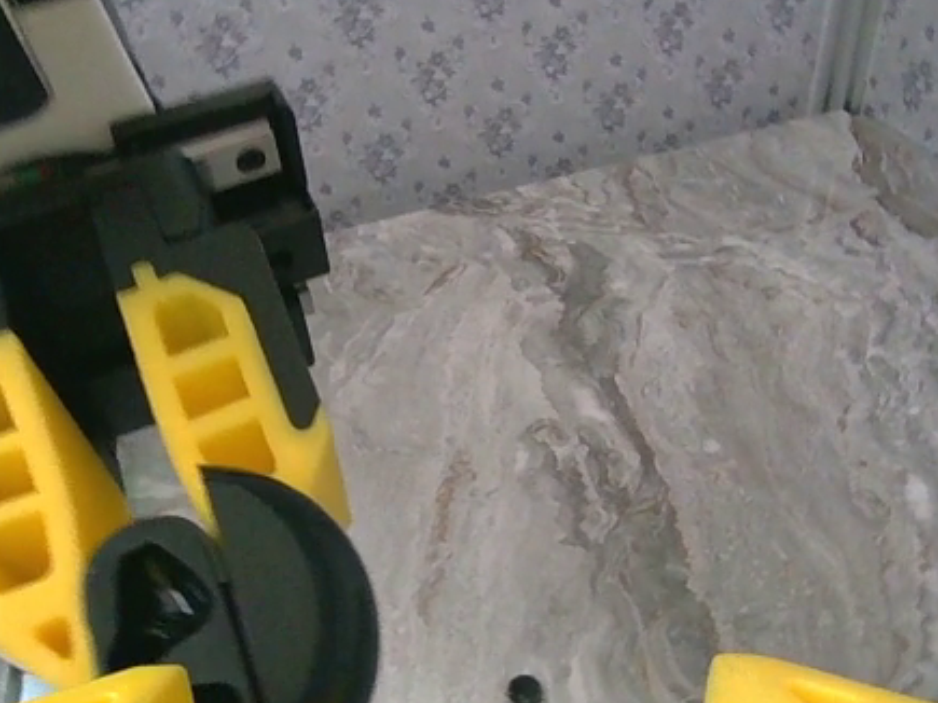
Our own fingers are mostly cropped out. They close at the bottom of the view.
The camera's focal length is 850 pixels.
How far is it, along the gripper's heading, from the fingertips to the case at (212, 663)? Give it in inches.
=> Close to 0.7 in.
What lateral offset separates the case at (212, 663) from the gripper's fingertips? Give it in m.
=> My estimate is 0.032 m to the left.
